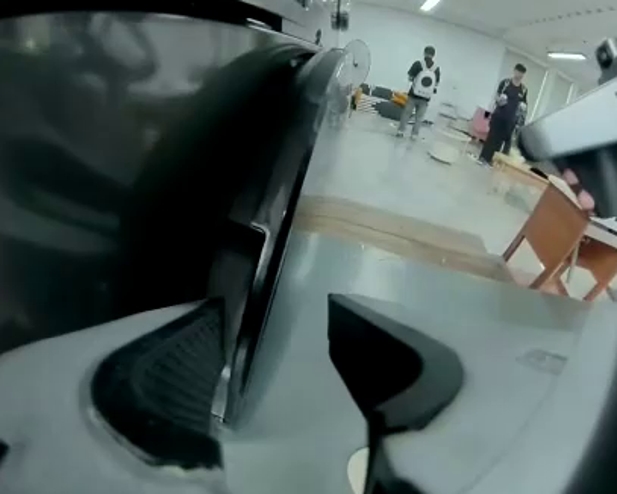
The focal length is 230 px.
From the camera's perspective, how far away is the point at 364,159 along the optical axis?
2.538m

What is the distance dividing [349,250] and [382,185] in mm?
1354

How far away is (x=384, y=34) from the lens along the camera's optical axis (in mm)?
3691

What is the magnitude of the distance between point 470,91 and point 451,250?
5.433 meters

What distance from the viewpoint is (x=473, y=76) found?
3.862 meters

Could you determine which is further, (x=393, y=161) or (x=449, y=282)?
(x=393, y=161)

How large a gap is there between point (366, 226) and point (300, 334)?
813mm

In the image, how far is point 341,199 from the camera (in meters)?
1.622

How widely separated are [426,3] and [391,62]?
5.414 ft

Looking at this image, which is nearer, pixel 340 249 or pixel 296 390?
pixel 296 390

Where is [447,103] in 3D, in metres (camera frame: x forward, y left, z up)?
(4.430, -3.491, 3.168)

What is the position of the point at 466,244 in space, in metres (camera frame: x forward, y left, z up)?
(1.431, -1.046, -0.029)

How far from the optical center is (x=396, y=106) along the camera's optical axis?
4406 mm

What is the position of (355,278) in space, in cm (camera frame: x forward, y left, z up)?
(92.6, -18.4, -12.4)

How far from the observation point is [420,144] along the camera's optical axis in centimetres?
353.1

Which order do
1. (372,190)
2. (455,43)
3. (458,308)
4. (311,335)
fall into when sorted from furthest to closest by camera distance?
(455,43)
(372,190)
(458,308)
(311,335)

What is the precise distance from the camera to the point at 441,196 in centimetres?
219.9

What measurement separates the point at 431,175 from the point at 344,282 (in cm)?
237.4

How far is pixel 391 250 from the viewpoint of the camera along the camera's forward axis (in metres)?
1.176

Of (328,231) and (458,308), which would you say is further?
(328,231)

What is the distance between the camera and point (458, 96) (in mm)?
4251

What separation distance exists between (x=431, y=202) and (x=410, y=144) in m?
1.889

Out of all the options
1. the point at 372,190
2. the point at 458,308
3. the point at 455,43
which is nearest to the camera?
the point at 458,308
